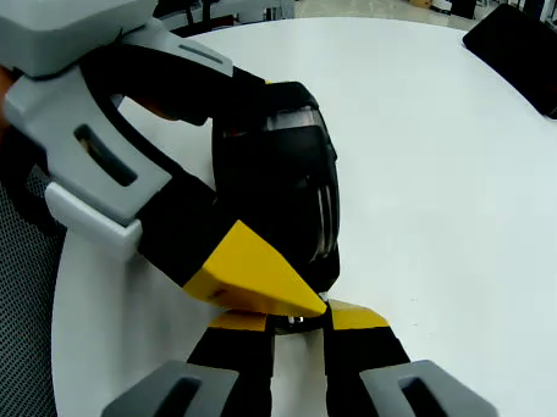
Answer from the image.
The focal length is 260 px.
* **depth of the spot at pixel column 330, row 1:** 108 in
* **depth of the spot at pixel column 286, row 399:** 4 in
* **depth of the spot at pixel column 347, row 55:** 11 in
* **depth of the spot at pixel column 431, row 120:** 8 in
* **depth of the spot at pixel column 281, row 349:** 5 in
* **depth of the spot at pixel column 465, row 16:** 99 in
